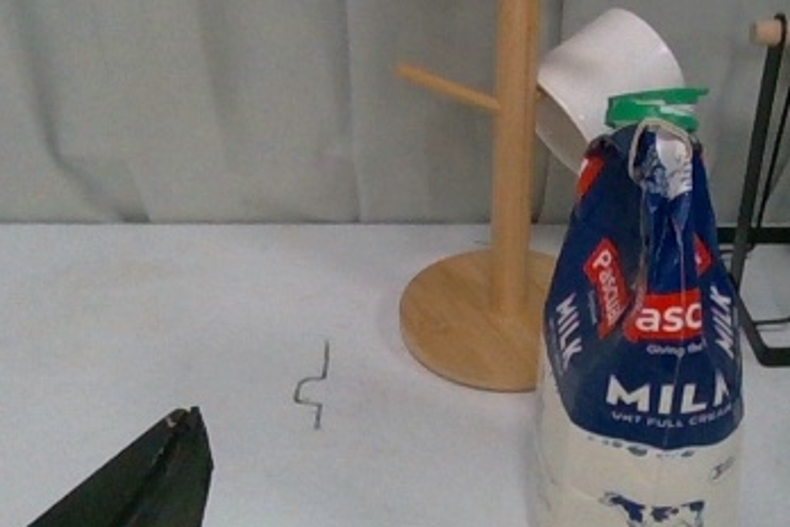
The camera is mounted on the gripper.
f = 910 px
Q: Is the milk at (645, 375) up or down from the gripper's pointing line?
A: Down.
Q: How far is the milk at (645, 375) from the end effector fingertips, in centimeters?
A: Approximately 20.0 centimeters.
